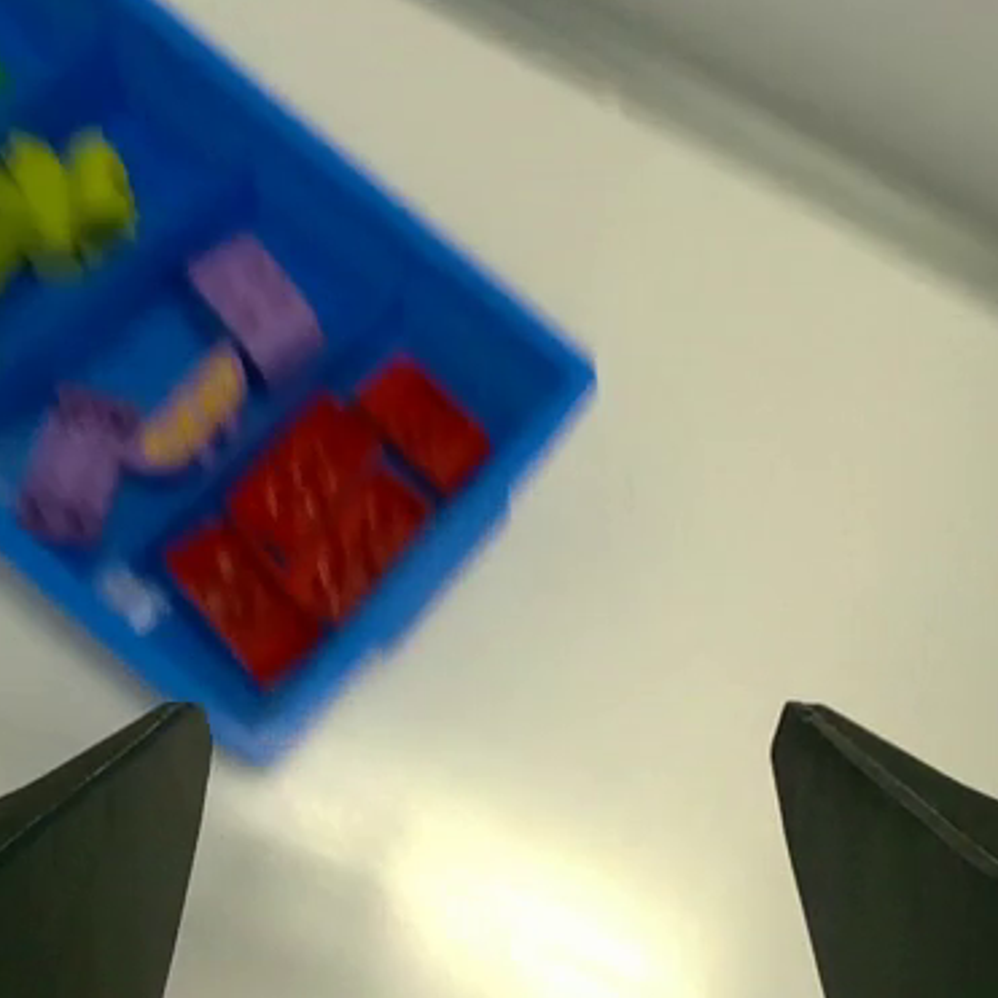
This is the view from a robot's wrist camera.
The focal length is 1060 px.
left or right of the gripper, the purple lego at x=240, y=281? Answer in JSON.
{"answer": "left"}

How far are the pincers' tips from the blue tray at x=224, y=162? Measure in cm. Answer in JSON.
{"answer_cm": 37.7}

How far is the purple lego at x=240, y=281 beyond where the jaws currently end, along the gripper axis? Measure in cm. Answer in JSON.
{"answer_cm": 28.8}

